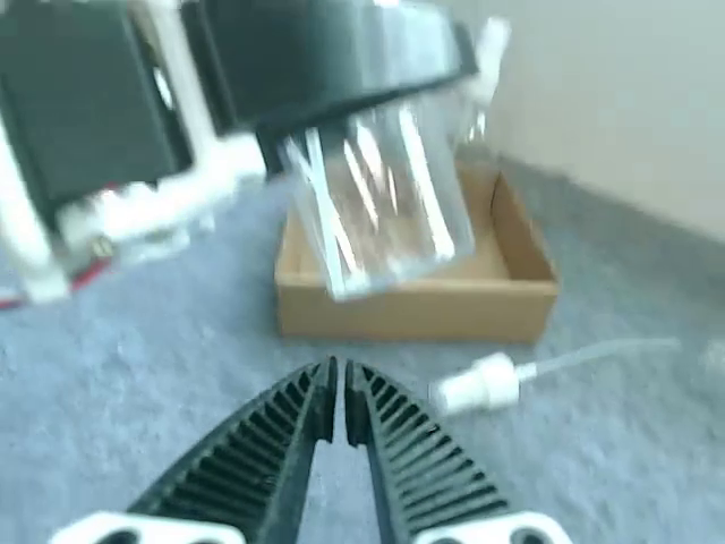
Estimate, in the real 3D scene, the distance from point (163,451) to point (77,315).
118 millimetres.
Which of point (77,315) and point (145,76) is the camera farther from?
Point (77,315).
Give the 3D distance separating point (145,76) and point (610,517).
234 millimetres.
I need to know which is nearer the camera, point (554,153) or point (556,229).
Point (556,229).
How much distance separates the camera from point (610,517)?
218 millimetres.
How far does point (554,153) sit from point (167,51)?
454 millimetres.
